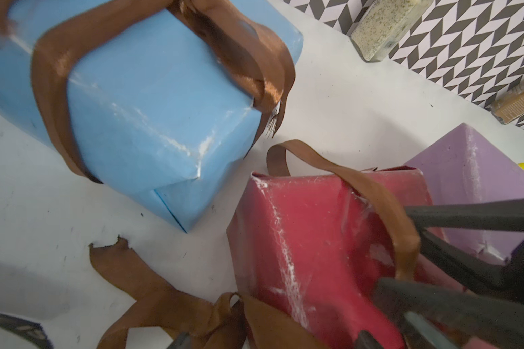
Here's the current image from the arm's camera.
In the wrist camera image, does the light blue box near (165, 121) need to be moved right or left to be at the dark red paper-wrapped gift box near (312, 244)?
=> Right
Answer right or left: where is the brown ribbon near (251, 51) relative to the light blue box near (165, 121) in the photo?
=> Right
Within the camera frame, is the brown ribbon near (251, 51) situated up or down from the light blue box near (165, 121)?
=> Up
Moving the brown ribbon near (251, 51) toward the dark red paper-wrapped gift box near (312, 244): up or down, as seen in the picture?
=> Down
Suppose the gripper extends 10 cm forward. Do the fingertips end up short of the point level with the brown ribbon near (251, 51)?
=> No
